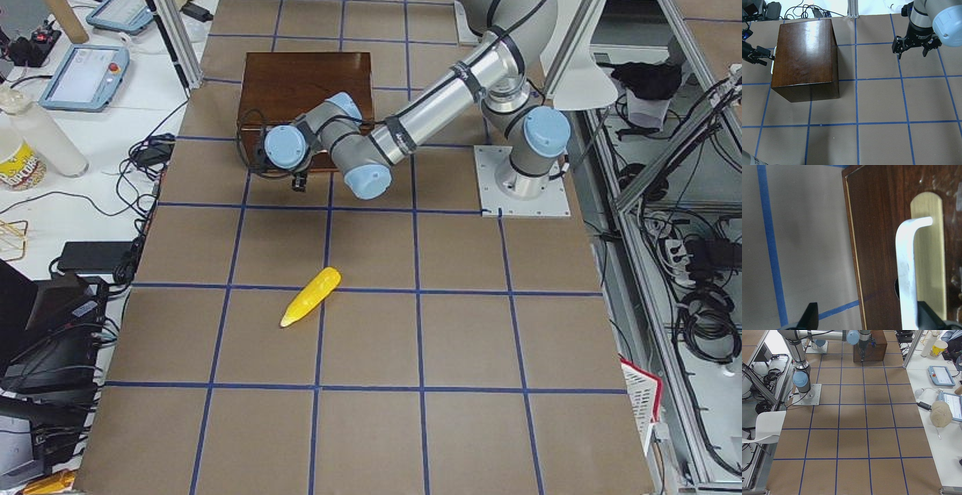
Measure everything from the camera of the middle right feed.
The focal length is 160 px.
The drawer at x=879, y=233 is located 92 mm from the end effector's fingertips.
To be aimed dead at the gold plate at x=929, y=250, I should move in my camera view up.
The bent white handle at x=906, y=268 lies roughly 60 mm from the fingertips.
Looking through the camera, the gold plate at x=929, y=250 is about 141 mm away.
